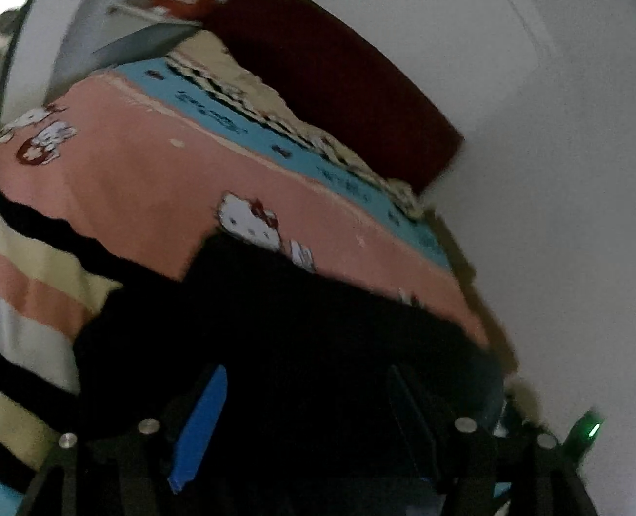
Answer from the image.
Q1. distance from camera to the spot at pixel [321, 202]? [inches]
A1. About 32.6 inches.

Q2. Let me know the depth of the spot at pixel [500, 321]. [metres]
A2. About 1.013 metres.

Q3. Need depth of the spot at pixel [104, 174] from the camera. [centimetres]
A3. About 35.0 centimetres.

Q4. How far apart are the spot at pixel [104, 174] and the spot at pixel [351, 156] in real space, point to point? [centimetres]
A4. About 113.6 centimetres.

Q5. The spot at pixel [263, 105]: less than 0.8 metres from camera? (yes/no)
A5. No.

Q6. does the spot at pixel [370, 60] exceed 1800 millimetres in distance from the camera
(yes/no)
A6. No.

